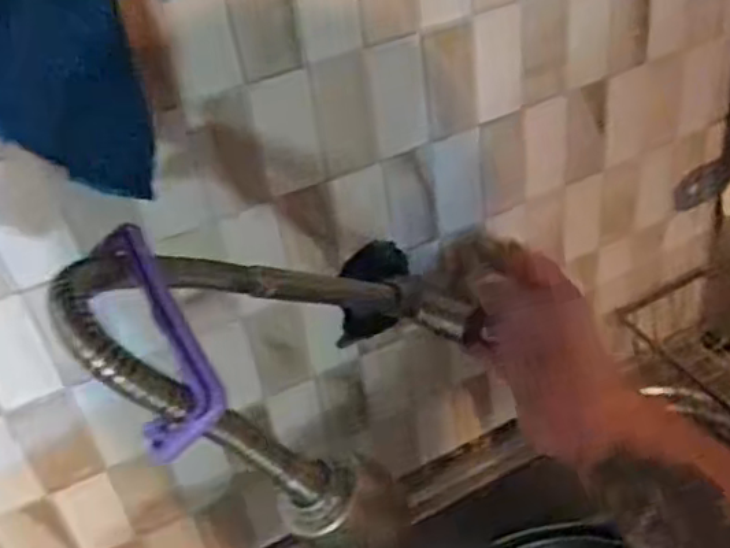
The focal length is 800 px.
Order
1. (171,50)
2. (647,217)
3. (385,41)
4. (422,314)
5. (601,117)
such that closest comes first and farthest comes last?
(171,50) < (385,41) < (422,314) < (601,117) < (647,217)

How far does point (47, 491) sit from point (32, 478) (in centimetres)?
1.4

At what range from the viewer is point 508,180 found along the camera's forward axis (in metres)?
0.58

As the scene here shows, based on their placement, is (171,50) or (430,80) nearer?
(171,50)

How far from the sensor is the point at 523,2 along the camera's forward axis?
508 mm

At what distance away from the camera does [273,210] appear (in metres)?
0.50

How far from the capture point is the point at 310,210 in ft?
1.67

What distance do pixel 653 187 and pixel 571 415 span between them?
294 millimetres

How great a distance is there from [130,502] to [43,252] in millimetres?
197

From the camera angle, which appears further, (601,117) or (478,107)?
(601,117)

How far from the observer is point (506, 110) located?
1.793 feet

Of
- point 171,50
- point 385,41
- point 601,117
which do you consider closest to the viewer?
point 171,50

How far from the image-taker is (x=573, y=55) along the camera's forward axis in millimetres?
552

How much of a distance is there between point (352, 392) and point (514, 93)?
0.25 metres

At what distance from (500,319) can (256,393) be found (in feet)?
0.61

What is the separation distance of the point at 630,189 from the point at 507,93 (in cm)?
17.0

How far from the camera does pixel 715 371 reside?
744 mm

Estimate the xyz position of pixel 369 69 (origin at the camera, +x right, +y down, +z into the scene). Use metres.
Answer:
(0.003, -0.122, 0.480)

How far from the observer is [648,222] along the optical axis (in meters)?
0.68

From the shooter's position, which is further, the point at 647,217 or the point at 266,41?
the point at 647,217

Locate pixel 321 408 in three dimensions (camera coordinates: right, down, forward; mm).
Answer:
(-33, 100, 600)

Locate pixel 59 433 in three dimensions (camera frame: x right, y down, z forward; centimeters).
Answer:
(-19.1, 10.0, 51.1)

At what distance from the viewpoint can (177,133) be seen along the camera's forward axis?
44.2cm
